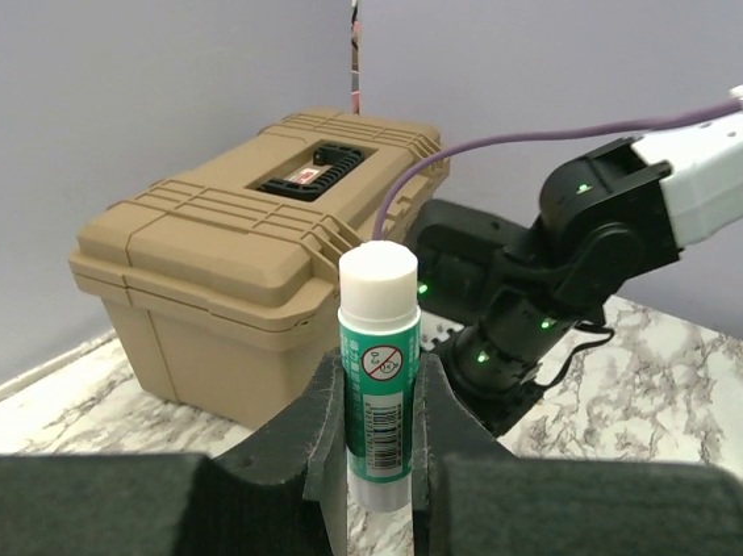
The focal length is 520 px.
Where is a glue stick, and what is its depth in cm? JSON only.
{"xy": [378, 271], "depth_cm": 11.1}
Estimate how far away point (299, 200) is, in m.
0.518
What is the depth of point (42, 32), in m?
0.506
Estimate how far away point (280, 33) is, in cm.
75.0
